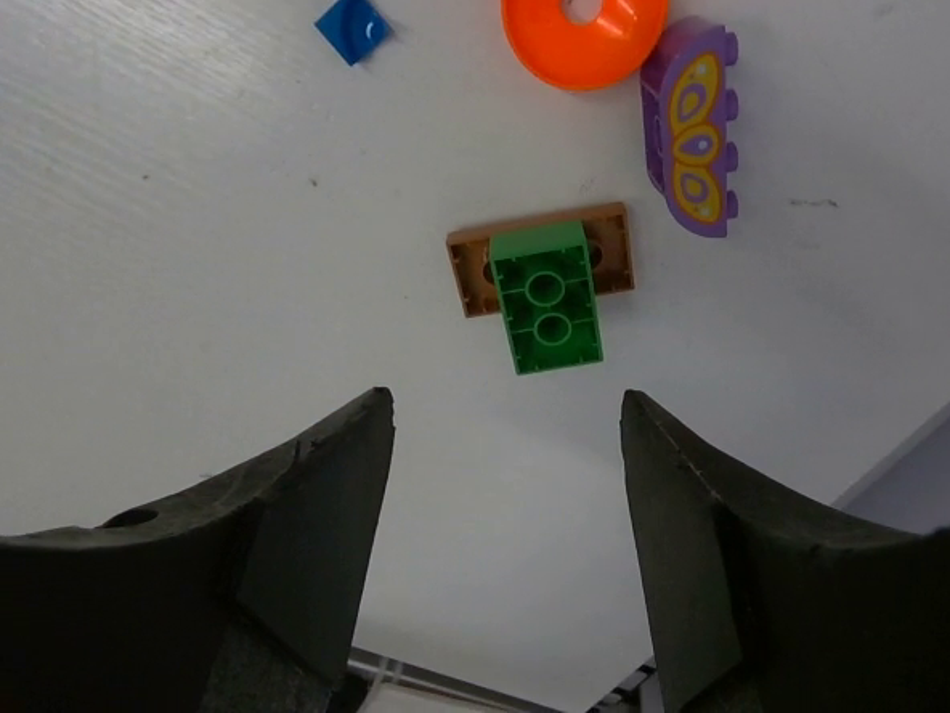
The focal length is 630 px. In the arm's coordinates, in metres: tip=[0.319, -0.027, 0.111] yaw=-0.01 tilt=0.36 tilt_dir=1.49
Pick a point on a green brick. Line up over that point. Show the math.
Green brick: at (539, 264)
Spot straight below the gripper: (507, 276)
Gap right in the picture: about 0.011 m
Gap up in the picture: about 0.003 m
Picture right, in the arm's axes = (cos(yaw), sin(yaw)) = (cos(-0.01), sin(-0.01)) = (1.000, -0.010)
Picture up, in the arm's axes = (-sin(yaw), cos(yaw)) = (0.010, 1.000)
Move = gap right * picture right + gap up * picture up = 0.011 * (1.000, -0.010) + 0.003 * (0.010, 1.000) = (0.011, 0.003) m
Target = tip + move = (0.319, -0.027) + (0.011, 0.003) = (0.330, -0.024) m
Length of the move = sqrt(0.011^2 + 0.003^2) = 0.011 m
Lined up to begin with (within 0.02 m)? 0.011 < 0.02, so yes
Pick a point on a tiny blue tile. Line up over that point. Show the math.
Tiny blue tile: at (355, 29)
Spot straight below the gripper: (507, 276)
Gap right in the picture: about -0.045 m
Gap up in the picture: about 0.074 m
Picture right, in the arm's axes = (cos(yaw), sin(yaw)) = (cos(-0.01), sin(-0.01)) = (1.000, -0.010)
Picture up, in the arm's axes = (-sin(yaw), cos(yaw)) = (0.010, 1.000)
Move = gap right * picture right + gap up * picture up = -0.045 * (1.000, -0.010) + 0.074 * (0.010, 1.000) = (-0.044, 0.074) m
Target = tip + move = (0.319, -0.027) + (-0.044, 0.074) = (0.275, 0.047) m
Length of the move = sqrt((-0.044)^2 + 0.074^2) = 0.086 m
Lined up to begin with (within 0.02 m)? 0.086 >= 0.02, so no
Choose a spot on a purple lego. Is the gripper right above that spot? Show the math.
Purple lego: at (690, 106)
Spot straight below the gripper: (507, 276)
Gap right in the picture: about 0.054 m
Gap up in the picture: about 0.055 m
Picture right, in the arm's axes = (cos(yaw), sin(yaw)) = (cos(-0.01), sin(-0.01)) = (1.000, -0.010)
Picture up, in the arm's axes = (-sin(yaw), cos(yaw)) = (0.010, 1.000)
Move = gap right * picture right + gap up * picture up = 0.054 * (1.000, -0.010) + 0.055 * (0.010, 1.000) = (0.055, 0.054) m
Target = tip + move = (0.319, -0.027) + (0.055, 0.054) = (0.374, 0.027) m
Length of the move = sqrt(0.055^2 + 0.054^2) = 0.077 m
Lined up (within 0.02 m)? 0.077 >= 0.02, so no
